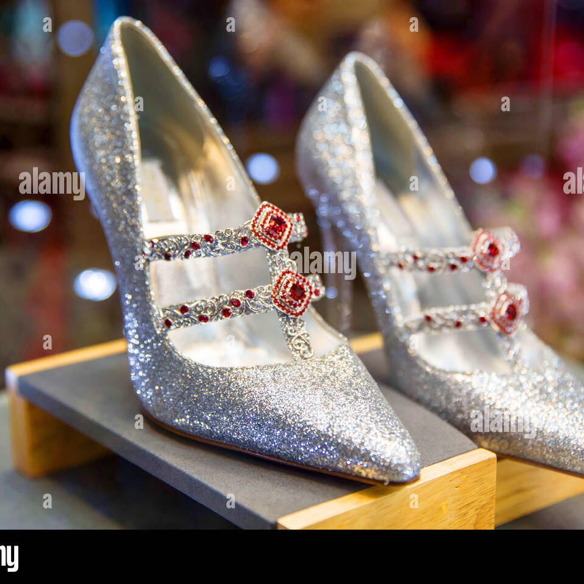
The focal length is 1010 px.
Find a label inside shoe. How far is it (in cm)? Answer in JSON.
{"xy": [157, 193], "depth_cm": 51.2}
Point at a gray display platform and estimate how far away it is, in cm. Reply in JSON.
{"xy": [200, 462], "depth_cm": 40.3}
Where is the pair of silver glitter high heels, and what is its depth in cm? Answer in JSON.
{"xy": [282, 335], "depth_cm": 49.1}
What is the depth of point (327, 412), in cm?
39.0
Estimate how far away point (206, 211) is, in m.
0.513
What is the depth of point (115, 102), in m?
0.459
